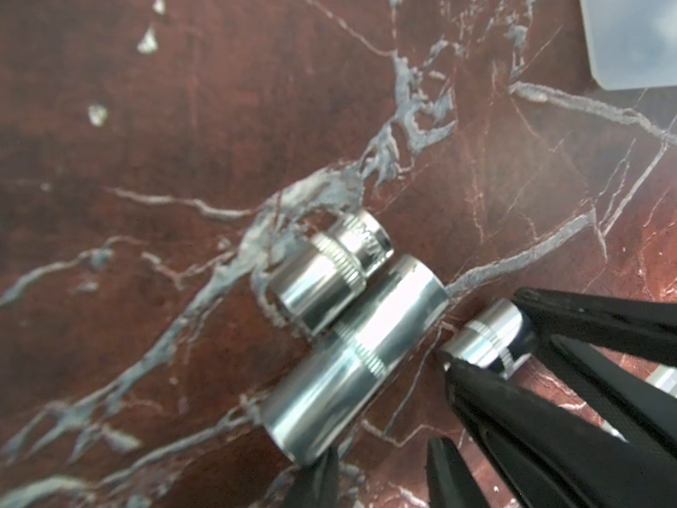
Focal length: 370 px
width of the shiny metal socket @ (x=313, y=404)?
about 1.6 cm
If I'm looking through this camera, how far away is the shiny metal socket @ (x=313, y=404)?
about 7.9 cm
